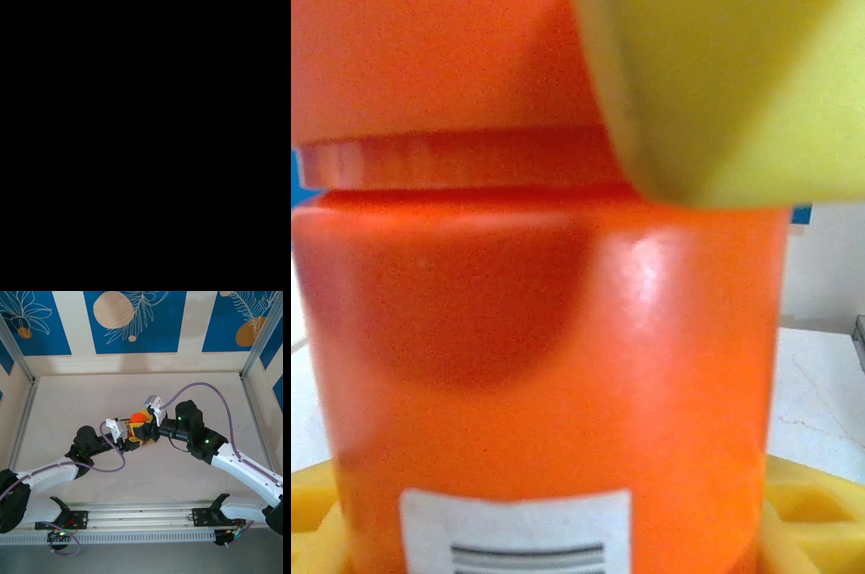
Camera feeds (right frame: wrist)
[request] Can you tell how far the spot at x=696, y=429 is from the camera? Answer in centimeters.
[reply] 5.2 centimeters
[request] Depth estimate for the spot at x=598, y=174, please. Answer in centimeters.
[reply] 4.6 centimeters
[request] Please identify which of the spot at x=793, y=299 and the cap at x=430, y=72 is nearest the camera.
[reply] the cap at x=430, y=72
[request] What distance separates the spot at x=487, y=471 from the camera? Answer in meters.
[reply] 0.049 meters
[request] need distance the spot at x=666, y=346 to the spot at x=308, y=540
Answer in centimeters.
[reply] 5.1 centimeters
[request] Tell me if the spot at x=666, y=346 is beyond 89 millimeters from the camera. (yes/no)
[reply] no
